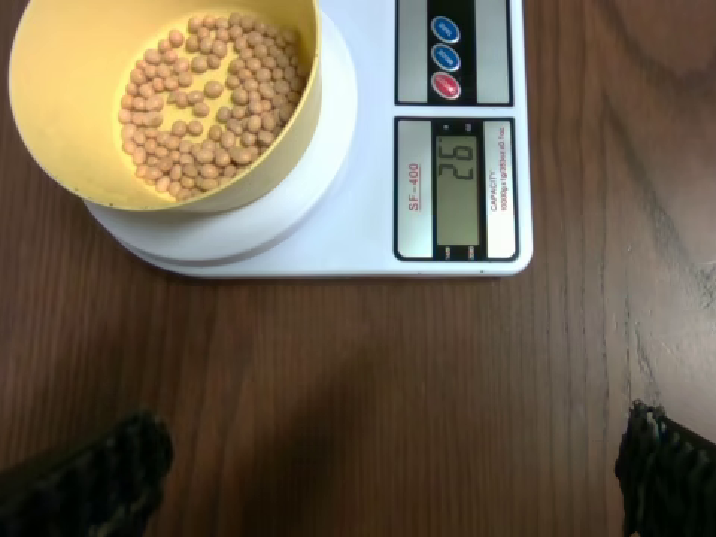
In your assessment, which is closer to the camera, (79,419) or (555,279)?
(555,279)

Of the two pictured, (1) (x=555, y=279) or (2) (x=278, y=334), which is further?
(2) (x=278, y=334)

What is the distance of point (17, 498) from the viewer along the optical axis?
0.07 metres

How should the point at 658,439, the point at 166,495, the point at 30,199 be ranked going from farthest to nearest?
the point at 30,199
the point at 166,495
the point at 658,439

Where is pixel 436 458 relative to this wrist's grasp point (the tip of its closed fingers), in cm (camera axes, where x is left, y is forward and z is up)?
(-2.8, 11.8, -5.1)

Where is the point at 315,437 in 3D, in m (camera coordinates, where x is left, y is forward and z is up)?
(0.019, 0.225, -0.078)

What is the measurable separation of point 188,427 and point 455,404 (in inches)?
5.04

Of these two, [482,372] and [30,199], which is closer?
[482,372]

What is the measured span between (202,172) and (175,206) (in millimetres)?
46

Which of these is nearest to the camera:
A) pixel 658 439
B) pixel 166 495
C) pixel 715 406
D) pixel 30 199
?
pixel 658 439

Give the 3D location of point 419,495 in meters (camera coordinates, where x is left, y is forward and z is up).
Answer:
(-0.028, 0.211, -0.100)

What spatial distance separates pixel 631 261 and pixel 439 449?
0.12 metres

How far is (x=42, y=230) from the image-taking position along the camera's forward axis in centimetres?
27.7

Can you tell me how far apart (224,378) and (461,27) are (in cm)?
20.6

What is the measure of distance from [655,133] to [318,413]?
209 millimetres

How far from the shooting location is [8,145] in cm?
29.2

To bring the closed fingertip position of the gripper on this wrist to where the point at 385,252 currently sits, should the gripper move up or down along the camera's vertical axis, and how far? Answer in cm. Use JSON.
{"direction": "up", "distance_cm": 4.1}

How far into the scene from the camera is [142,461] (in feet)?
0.31

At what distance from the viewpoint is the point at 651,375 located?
7.95 inches

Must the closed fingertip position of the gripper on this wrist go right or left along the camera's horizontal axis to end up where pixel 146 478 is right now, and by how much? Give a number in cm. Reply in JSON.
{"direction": "left", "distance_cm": 4.7}

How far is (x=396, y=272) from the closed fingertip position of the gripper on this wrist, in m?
0.12

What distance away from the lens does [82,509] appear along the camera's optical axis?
0.260 feet

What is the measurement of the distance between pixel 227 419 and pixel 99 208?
11.2 centimetres

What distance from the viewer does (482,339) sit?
0.22 metres

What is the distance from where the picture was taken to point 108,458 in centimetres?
8.4

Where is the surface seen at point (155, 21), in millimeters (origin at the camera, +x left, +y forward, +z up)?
(91, 226, 112)

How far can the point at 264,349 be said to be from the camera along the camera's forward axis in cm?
23.8
